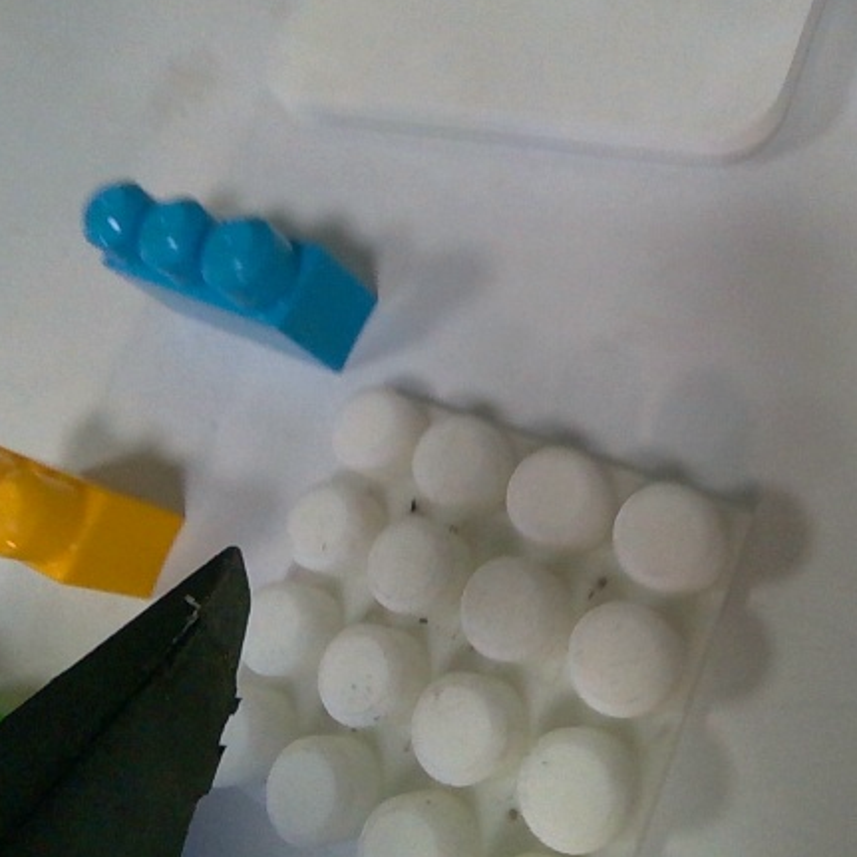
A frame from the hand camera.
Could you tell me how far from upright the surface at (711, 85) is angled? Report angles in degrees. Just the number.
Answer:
89
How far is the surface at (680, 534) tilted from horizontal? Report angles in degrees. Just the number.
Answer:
20
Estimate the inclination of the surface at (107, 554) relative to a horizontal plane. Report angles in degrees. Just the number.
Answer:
89
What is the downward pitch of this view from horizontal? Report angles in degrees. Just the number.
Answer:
56
